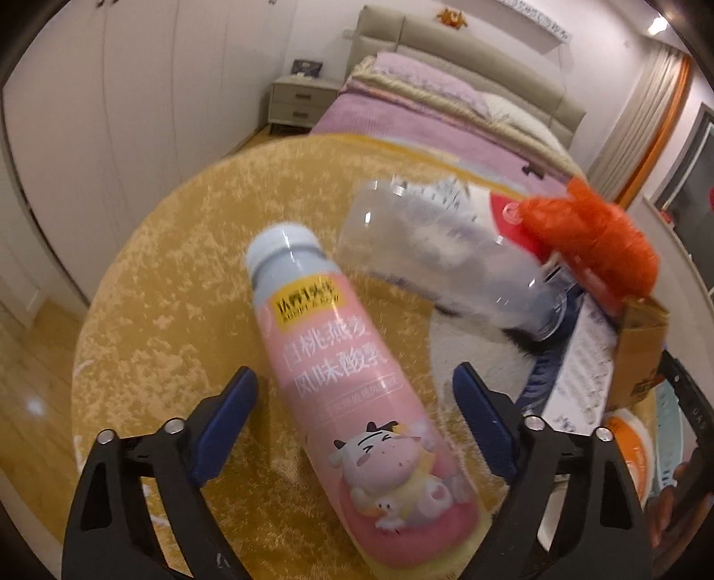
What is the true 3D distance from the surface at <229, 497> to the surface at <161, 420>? 5.4cm
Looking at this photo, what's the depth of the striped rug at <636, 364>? No striped rug in view
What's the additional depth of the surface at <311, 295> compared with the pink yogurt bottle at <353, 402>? 2.1cm
